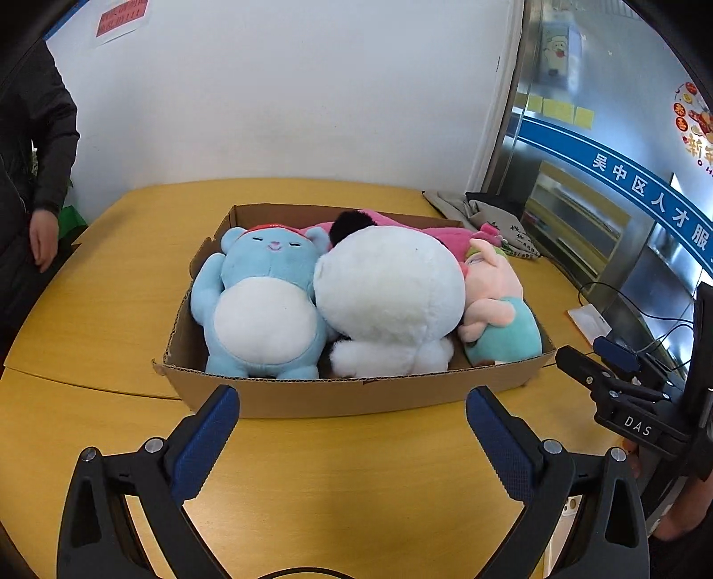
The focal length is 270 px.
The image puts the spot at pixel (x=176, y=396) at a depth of 25.1 cm.
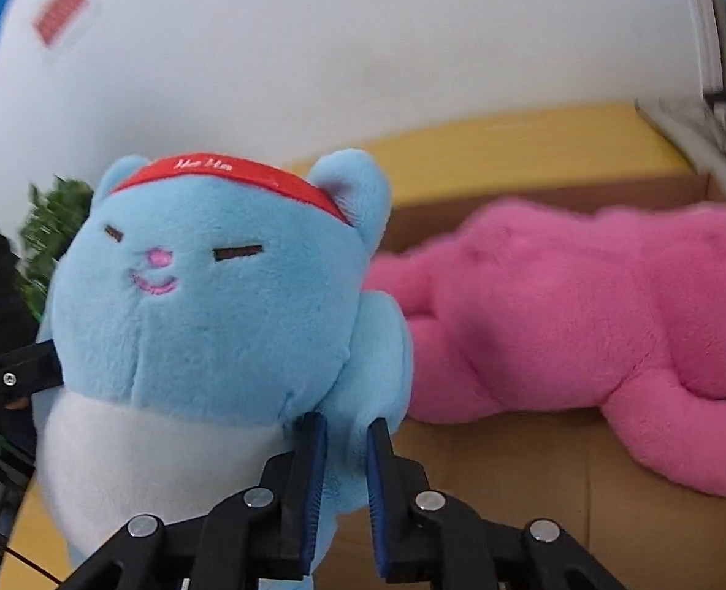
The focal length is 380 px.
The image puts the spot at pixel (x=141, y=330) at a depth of 9.0 cm.
